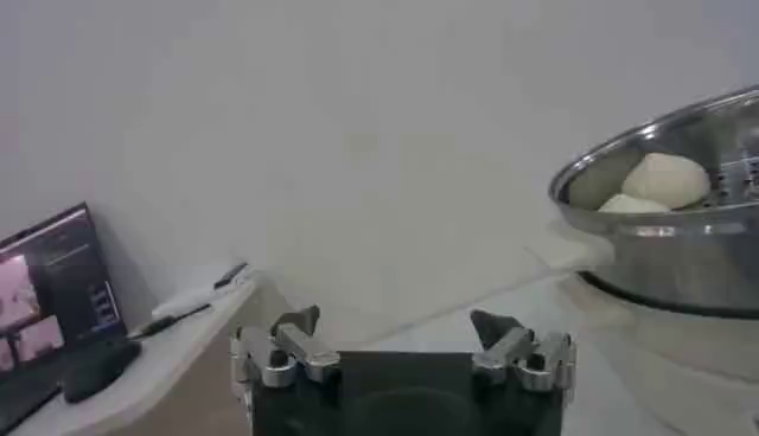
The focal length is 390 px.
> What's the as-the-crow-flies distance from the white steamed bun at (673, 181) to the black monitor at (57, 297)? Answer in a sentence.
The actual distance between the white steamed bun at (673, 181) and the black monitor at (57, 297) is close to 95.3 centimeters.
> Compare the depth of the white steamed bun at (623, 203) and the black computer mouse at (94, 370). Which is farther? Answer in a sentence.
Between the black computer mouse at (94, 370) and the white steamed bun at (623, 203), the one that lies farther from the camera is the black computer mouse.
